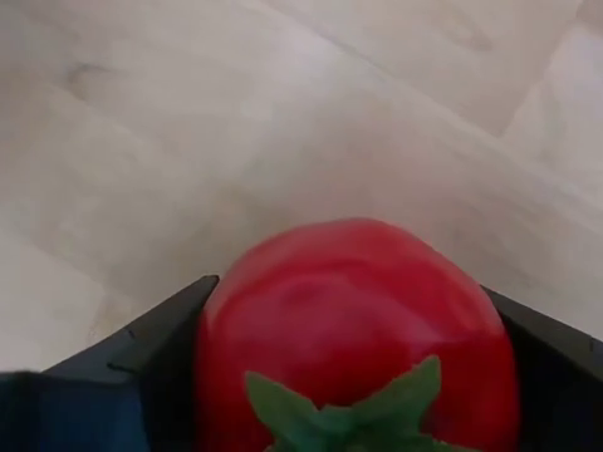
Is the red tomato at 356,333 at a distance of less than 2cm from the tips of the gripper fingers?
no
